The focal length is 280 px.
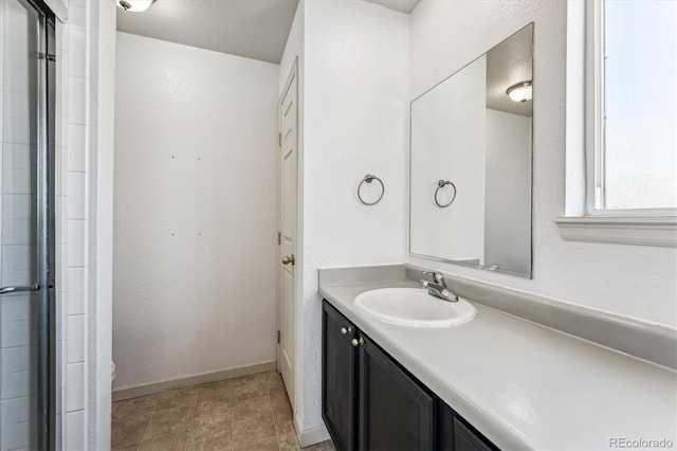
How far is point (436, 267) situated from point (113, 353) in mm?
2130

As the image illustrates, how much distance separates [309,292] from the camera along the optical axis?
1471mm

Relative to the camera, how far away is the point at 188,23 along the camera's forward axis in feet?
5.82

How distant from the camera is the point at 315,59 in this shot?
1460 millimetres

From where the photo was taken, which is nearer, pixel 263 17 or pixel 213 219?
pixel 263 17

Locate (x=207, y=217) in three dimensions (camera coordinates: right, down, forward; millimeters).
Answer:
(-965, -59, 2072)

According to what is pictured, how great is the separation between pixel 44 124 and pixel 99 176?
0.76ft

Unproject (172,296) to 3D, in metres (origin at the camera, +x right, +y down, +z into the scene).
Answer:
(-1.17, 0.50, 1.98)

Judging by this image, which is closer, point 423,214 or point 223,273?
point 423,214

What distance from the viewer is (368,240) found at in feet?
5.17

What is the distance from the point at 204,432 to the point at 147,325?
81 cm

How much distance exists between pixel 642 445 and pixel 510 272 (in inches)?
25.6

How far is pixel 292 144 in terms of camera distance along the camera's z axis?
5.63 feet

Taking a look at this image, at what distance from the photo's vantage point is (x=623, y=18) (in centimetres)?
80

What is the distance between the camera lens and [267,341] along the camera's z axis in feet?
7.31

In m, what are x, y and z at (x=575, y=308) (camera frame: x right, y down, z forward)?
(0.70, 0.25, 0.83)

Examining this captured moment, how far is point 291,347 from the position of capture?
179 cm

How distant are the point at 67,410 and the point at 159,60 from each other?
2050 millimetres

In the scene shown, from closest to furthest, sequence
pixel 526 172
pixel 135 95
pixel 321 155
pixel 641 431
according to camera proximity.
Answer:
pixel 641 431
pixel 526 172
pixel 321 155
pixel 135 95

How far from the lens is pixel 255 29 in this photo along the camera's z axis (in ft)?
5.97

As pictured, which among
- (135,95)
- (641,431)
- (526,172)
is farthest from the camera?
(135,95)

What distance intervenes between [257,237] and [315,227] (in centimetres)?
90

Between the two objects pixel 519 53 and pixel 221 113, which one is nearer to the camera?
pixel 519 53
